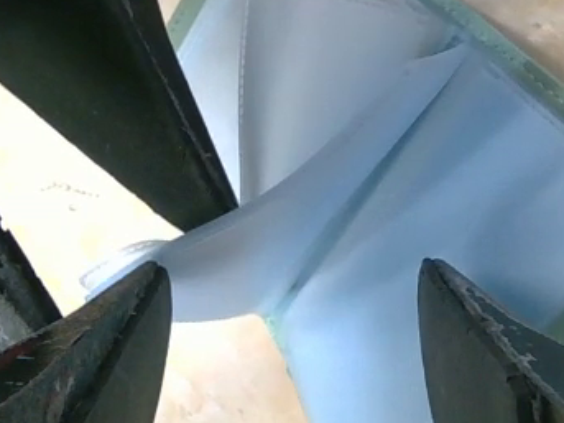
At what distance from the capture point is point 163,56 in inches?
5.21

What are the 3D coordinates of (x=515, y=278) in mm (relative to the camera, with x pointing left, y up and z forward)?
(-52, -15, 155)

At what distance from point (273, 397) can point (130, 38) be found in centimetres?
13.9

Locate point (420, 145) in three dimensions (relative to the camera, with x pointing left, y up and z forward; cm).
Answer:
(-3.5, 1.7, 17.6)

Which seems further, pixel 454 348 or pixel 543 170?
pixel 543 170

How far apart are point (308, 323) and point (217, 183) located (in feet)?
0.219

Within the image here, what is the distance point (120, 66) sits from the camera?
0.438ft

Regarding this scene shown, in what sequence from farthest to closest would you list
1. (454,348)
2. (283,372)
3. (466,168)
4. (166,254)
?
(283,372), (466,168), (166,254), (454,348)

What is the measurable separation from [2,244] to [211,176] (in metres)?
0.044

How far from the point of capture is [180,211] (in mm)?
147

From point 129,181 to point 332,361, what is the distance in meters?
0.072

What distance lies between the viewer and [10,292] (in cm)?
10.9

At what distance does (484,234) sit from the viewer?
0.162m

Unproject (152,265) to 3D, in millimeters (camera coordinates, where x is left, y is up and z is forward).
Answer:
(25, -10, 139)

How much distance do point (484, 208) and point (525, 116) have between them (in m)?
0.023

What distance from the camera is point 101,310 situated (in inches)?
4.45

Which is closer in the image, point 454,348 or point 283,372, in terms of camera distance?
point 454,348

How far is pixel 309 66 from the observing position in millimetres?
159

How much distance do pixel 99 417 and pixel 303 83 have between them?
88 millimetres

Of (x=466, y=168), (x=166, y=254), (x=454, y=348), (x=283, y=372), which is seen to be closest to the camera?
(x=454, y=348)

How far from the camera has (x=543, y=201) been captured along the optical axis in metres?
0.153

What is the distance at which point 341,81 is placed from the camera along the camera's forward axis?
0.525ft

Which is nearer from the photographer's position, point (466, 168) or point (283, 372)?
point (466, 168)
